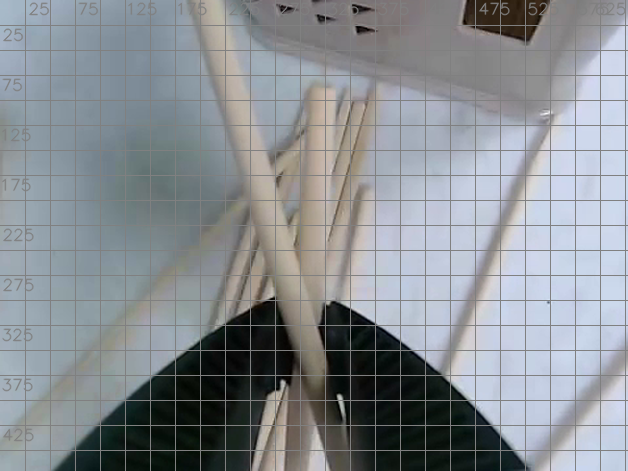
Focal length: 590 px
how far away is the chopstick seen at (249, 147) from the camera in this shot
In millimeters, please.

119 millimetres

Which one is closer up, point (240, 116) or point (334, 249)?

Point (240, 116)

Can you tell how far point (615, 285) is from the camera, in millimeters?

223 millimetres

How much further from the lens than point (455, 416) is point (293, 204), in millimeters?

150 millimetres

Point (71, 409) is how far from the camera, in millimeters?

246 millimetres

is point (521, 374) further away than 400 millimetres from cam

No

